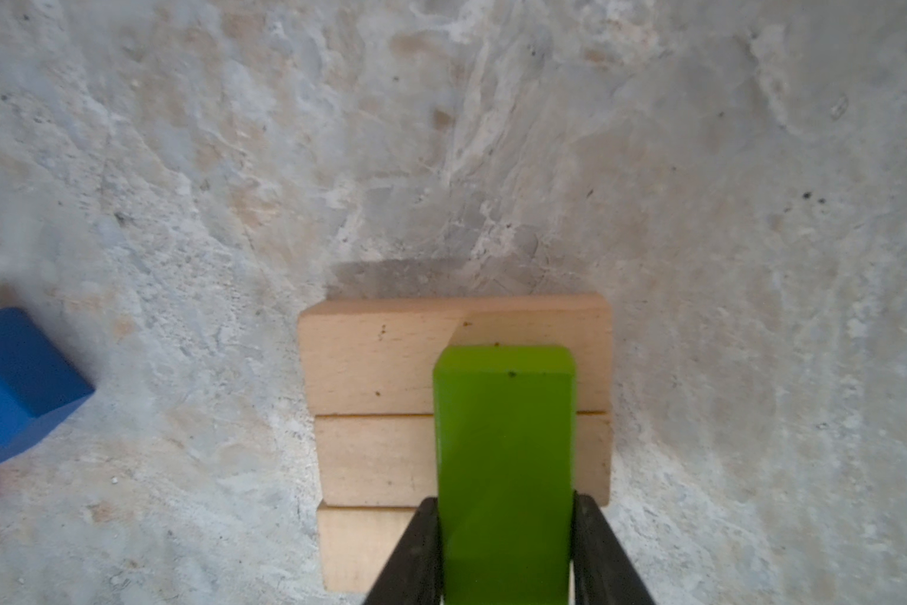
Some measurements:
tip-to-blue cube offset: left: 122 millimeters, up: 18 millimeters, forward: 25 millimeters
